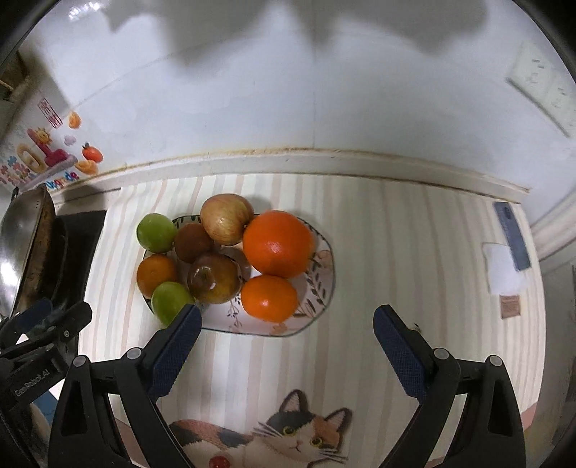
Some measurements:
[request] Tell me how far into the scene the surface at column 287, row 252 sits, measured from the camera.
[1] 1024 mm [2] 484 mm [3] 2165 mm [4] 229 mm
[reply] [4] 229 mm
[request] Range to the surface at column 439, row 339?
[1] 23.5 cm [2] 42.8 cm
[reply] [1] 23.5 cm
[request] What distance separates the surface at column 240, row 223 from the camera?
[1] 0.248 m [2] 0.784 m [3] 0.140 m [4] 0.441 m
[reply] [1] 0.248 m
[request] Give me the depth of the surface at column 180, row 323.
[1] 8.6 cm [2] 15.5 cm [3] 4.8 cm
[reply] [1] 8.6 cm
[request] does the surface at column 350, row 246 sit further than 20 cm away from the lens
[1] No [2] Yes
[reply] [2] Yes
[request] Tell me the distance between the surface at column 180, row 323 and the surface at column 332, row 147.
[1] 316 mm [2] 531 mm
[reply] [1] 316 mm
